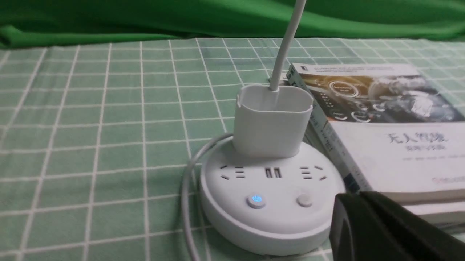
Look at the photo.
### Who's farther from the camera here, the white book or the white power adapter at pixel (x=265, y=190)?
The white book

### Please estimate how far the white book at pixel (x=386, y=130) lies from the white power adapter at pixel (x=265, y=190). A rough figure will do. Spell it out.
Seventeen centimetres

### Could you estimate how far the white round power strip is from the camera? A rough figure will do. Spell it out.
Twenty-eight centimetres

